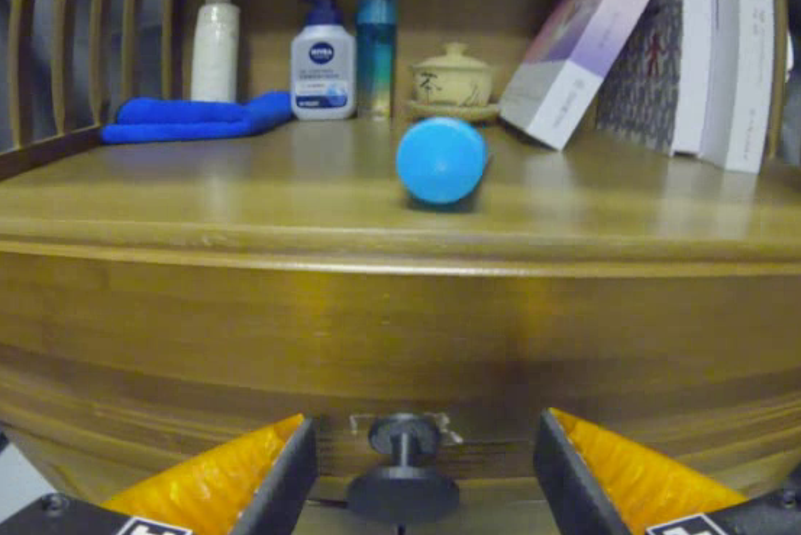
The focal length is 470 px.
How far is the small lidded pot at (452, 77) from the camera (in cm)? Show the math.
Real span ≈ 7.2 cm
Opposite edges: (411, 78), (494, 82)
Span in the image = sqrt((494 - 411)^2 + (82 - 78)^2) = 83 px
Depth = focal length * real span / span in the image = 470 * 7.2 / 83 = 40.8 cm
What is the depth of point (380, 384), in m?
0.141
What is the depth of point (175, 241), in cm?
13.3
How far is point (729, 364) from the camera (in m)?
0.146
